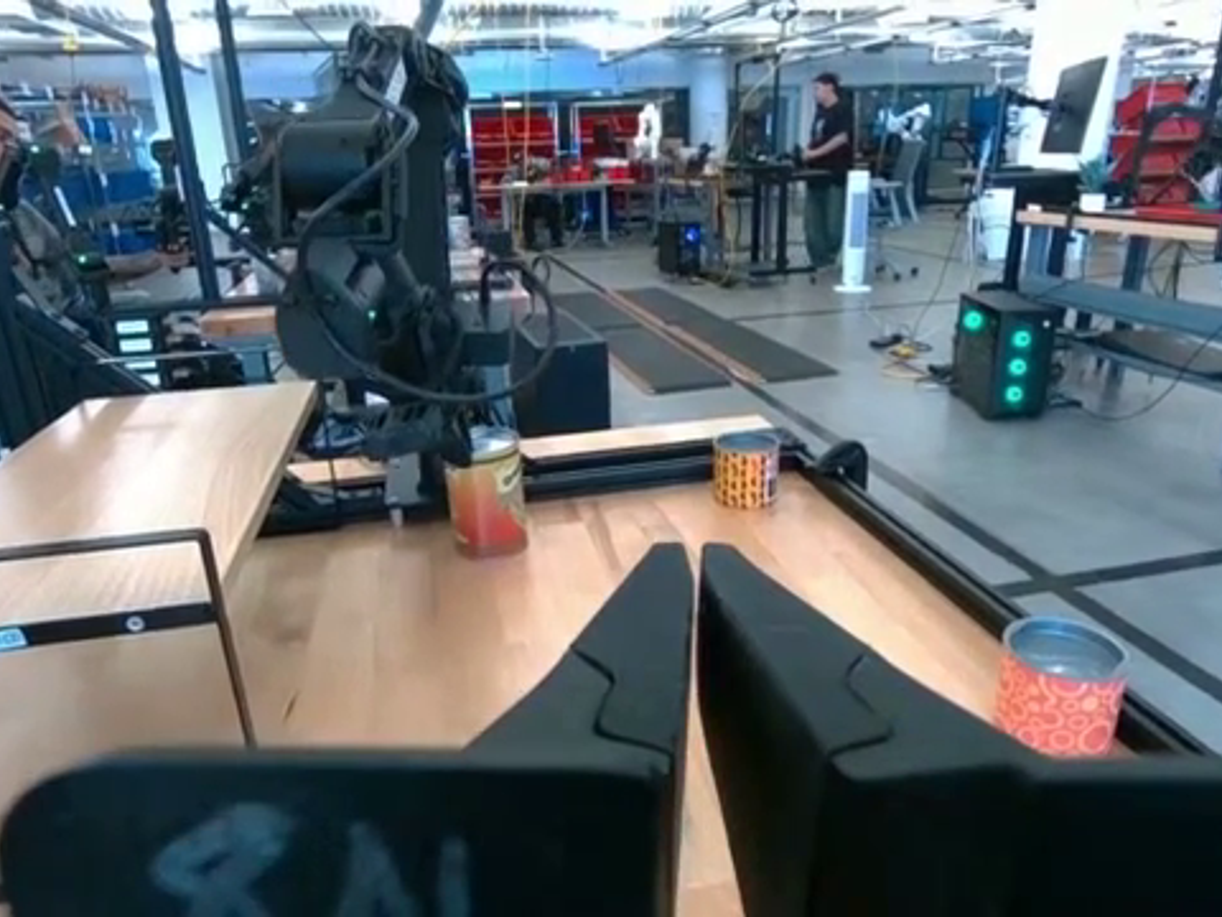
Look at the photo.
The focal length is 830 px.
Lengthwise, the can at (482,485) comes in at around 11.2cm.
Measured across, the can at (482,485) comes to 6.1cm.
The depth at the can at (482,485) is 70.1cm.
